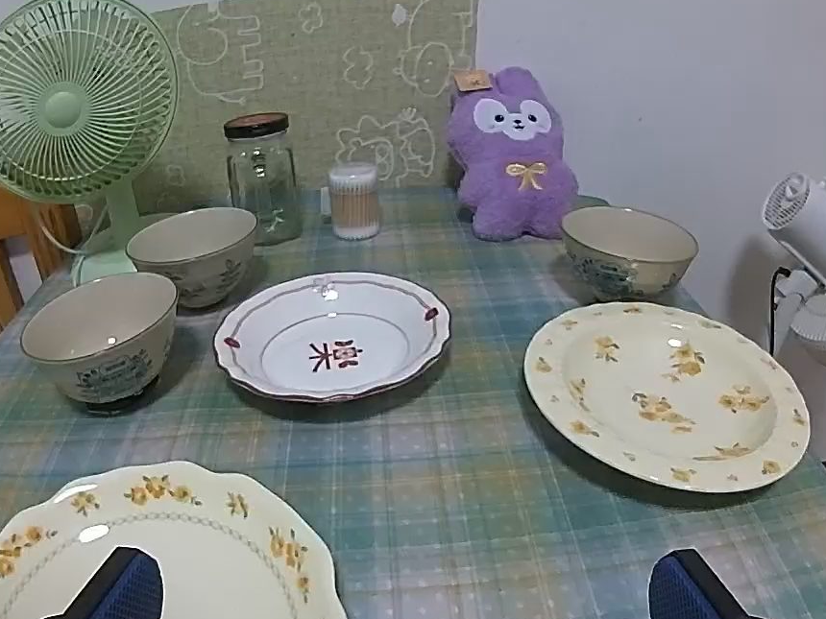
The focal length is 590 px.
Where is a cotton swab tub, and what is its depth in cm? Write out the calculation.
Location: (353, 203)
Edge pixels: (351, 163), (357, 240)
Apparent size = sqrt((357 - 351)^2 + (240 - 163)^2) = 77 px
Real size ≈ 8.5 cm
Distance from the camera = focal length * real size / apparent size = 590 * 8.5 / 77 = 65.1 cm
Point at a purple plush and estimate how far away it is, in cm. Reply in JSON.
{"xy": [515, 151], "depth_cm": 59.7}
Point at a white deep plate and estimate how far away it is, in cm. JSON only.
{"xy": [332, 347], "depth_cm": 45.5}
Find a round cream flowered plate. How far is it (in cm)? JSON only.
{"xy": [668, 395], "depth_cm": 39.8}
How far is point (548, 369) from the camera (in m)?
0.381
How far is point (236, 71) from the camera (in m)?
0.633
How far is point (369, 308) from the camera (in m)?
0.489
